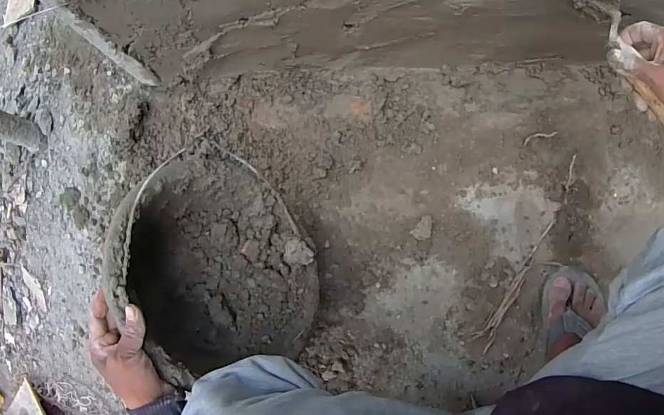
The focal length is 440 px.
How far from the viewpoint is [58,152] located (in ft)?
2.179

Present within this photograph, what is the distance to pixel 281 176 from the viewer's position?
0.637m

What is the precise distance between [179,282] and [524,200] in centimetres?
50.1

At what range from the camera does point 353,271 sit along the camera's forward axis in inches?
23.21

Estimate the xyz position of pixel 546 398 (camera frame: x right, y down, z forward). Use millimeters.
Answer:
(164, 159, 297)

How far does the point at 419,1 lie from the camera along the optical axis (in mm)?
448

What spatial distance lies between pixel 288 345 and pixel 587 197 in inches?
19.25

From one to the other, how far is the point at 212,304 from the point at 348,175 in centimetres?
26.1

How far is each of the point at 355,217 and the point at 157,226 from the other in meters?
0.270

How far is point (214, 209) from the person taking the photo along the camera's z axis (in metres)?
0.537

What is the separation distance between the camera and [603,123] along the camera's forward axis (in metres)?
0.588

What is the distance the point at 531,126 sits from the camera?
59.8 cm

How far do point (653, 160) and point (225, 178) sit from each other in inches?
25.88

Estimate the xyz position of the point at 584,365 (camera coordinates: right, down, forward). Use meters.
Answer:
(0.214, 0.146, 0.320)

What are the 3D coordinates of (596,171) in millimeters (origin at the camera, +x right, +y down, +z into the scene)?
(412, -50, 592)

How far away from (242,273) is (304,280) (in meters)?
0.077

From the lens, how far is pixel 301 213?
0.605 meters

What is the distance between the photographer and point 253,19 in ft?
1.527
